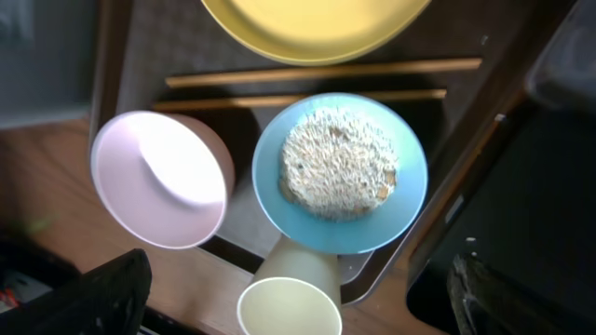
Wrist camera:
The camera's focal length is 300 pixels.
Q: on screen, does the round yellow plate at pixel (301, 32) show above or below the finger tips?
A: above
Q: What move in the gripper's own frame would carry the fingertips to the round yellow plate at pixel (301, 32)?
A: right: 0.003 metres, then up: 0.069 metres, then forward: 0.173 metres
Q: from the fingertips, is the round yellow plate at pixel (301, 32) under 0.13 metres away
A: no
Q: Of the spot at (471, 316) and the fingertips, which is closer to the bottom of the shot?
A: the spot at (471, 316)
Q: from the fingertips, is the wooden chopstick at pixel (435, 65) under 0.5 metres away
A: yes
